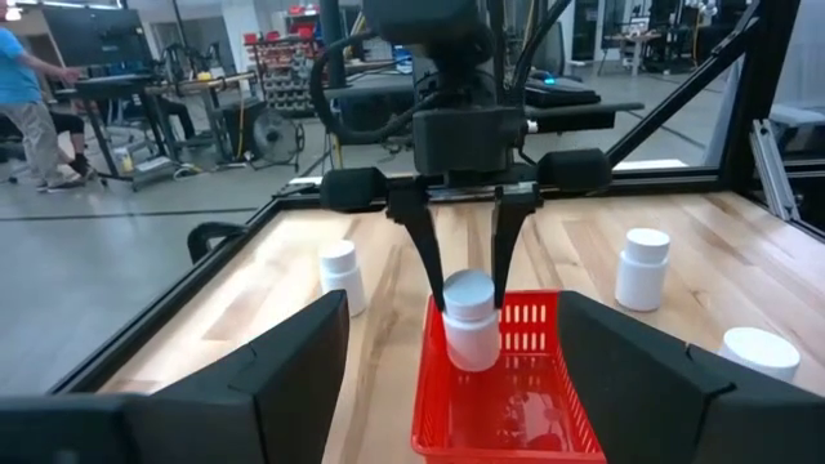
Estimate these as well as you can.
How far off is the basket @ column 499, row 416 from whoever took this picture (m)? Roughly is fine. Around 0.29 meters.
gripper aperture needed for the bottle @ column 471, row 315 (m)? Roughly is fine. 0.04 meters, roughly.
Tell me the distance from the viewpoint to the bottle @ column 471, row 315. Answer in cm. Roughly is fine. The bottle @ column 471, row 315 sits about 27 centimeters away.
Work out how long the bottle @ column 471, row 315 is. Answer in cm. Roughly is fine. It's 7 centimeters long.
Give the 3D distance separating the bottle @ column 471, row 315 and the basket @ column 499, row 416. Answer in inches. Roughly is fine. Approximately 3 inches.
